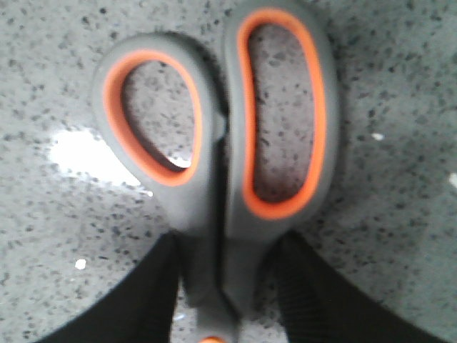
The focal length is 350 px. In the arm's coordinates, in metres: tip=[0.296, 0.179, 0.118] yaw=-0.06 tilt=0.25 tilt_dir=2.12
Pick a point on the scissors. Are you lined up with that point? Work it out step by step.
Scissors: at (240, 143)
Going straight down, the gripper lands at: (233, 259)
Gap right in the image ≈ 0.004 m
Gap up in the image ≈ 0.039 m
Image right, in the arm's axes = (cos(yaw), sin(yaw)) = (cos(-0.06), sin(-0.06)) = (0.998, -0.060)
Image up, in the arm's axes = (-sin(yaw), cos(yaw)) = (0.060, 0.998)
Move = gap right × image right + gap up × image up = 0.004 × (0.998, -0.060) + 0.039 × (0.060, 0.998) = (0.006, 0.039) m
Goal = tip + move = (0.296, 0.179) + (0.006, 0.039) = (0.302, 0.218) m
Distance to move = √(0.006² + 0.039²) = 0.039 m
Lined up (within 0.02 m)? 0.039 ≥ 0.02, so no
